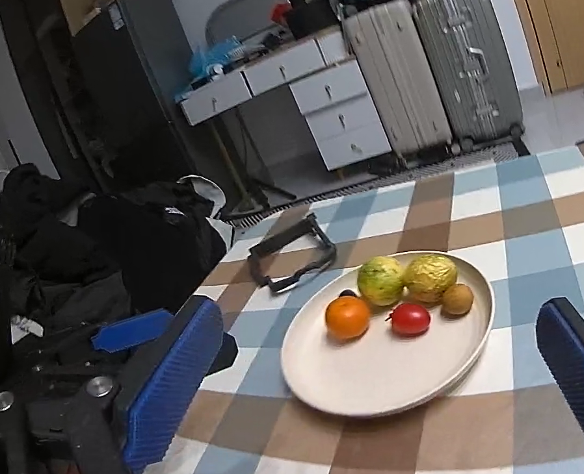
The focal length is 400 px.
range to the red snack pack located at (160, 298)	not in the image
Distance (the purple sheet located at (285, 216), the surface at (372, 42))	no purple sheet in view
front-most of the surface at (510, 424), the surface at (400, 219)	the surface at (510, 424)
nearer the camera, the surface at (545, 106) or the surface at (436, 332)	the surface at (436, 332)
